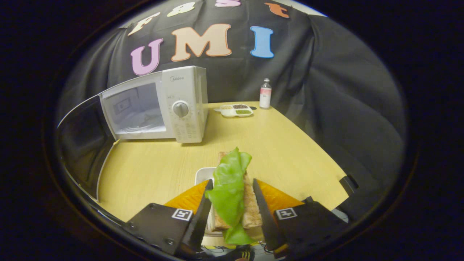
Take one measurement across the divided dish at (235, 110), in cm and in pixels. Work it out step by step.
True size ~ 17.7 cm
Edge pixels: (218, 111), (252, 110)
Size in pixels = sqrt((252 - 218)**2 + (111 - 110)**2) = 34 px
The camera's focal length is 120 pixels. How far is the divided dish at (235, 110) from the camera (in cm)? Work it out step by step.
Distance = focal length * true size / size in pixels = 120 * 17.7 / 34 = 62.5 cm
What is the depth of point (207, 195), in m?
0.095
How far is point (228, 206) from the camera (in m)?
0.088
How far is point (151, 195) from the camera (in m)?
0.186
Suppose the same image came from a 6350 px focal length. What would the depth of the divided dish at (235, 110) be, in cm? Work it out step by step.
Distance = focal length * true size / size in pixels = 6350 * 17.7 / 34 = 3305.7 cm
